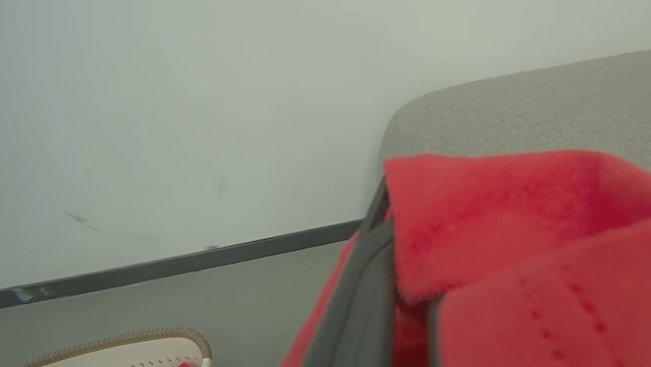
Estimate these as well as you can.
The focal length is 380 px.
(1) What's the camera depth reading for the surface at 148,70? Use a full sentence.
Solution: The surface at 148,70 appears at a camera distance of 58.1 cm.
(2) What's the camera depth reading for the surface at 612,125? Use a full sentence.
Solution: The surface at 612,125 appears at a camera distance of 31.2 cm.
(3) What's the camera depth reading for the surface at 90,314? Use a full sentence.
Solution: The surface at 90,314 appears at a camera distance of 79.5 cm.
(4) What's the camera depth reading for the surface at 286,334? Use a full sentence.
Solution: The surface at 286,334 appears at a camera distance of 66.0 cm.
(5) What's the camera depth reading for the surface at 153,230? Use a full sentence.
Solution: The surface at 153,230 appears at a camera distance of 76.3 cm.
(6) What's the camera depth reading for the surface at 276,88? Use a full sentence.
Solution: The surface at 276,88 appears at a camera distance of 59.5 cm.
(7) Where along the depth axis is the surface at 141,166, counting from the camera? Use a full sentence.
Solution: Seen from the camera, the surface at 141,166 lies at a depth of 67.8 cm.
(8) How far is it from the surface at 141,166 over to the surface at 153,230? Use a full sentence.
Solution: The vector from the surface at 141,166 to the surface at 153,230 has a length of 14.3 cm.
